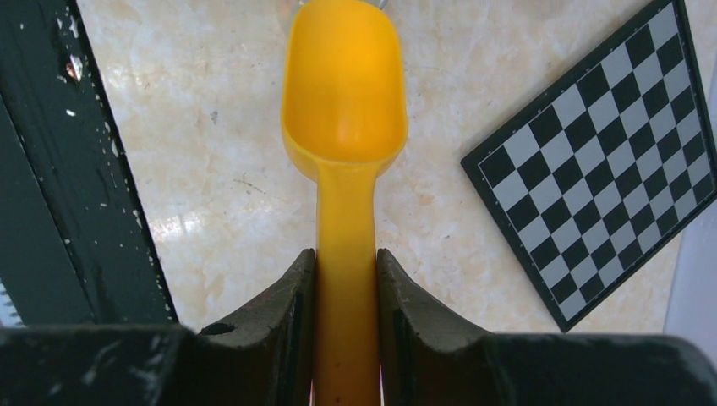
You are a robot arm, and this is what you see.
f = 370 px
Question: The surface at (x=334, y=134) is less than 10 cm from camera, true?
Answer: No.

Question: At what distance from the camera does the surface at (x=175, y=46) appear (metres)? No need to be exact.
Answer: 0.30 m.

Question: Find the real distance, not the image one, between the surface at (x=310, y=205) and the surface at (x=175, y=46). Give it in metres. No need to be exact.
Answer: 0.18 m.

